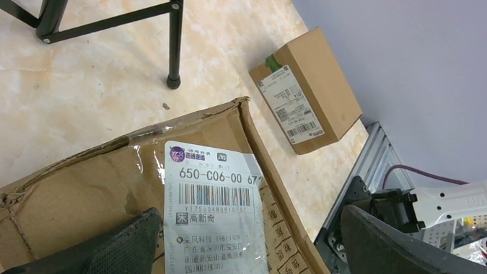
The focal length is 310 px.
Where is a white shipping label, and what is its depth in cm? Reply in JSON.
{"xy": [278, 86], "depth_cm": 52.8}
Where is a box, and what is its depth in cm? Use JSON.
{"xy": [300, 79], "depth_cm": 49.8}
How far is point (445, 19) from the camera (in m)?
0.61
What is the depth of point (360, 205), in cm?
61.6
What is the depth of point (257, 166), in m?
0.20
